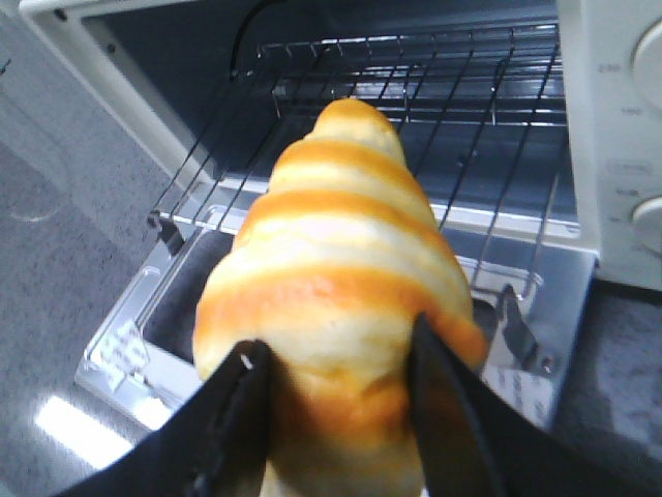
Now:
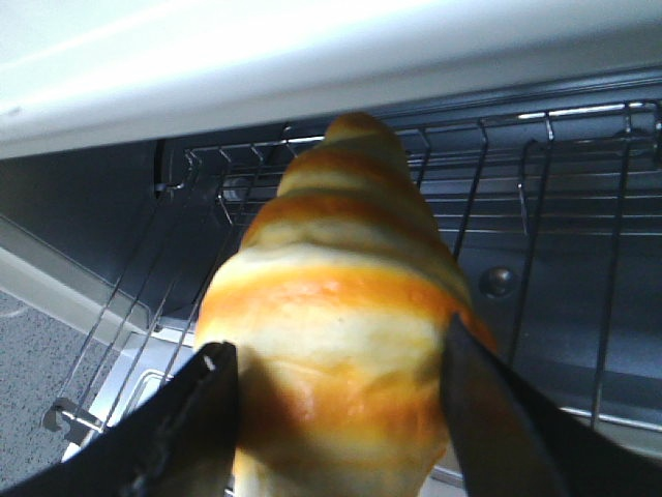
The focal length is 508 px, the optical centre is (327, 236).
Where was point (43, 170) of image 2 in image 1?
[164, 42]
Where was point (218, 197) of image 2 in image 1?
[272, 92]
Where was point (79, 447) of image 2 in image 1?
[163, 249]
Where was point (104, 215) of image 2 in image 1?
[196, 86]
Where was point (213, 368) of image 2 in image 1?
on the gripper
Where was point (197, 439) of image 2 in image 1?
on the gripper
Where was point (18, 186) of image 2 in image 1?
[148, 50]
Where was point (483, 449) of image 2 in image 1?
on the gripper
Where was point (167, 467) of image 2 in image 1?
on the gripper
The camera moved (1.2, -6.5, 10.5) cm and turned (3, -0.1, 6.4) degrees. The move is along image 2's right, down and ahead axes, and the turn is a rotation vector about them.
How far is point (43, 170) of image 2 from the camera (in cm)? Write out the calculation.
Same point in image 1: (164, 42)
Lens distortion: small
Corrected for the turn = (164, 42) rotated by (-3, 0.1, -6.4) degrees = (149, 91)
Shift in x = 149 - 43 = 106 px
Pixels from centre = 149 - 327 = -178 px
Depth = (focal length * move right - pixels from centre * move ahead) / shift = (508 * 1.2 - (-178) * 10.5) / 106 = (609.6 - (-1869)) / 106 = 2478.6 / 106 = 23.4 cm
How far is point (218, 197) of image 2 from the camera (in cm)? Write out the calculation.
Same point in image 1: (272, 92)
Lens distortion: small
Corrected for the turn = (272, 92) rotated by (-3, 0.1, -6.4) degrees = (260, 127)
Shift in y = 127 - 197 = -70 px
Pixels from centre = 127 - 236 = -109 px
Depth = (focal length * move down - pixels from centre * move ahead) / shift = (508 * (-6.5) - (-109) * 10.5) / (-70) = (-3302 - (-1144.5)) / (-70) = -2157.5 / (-70) = 30.8 cm
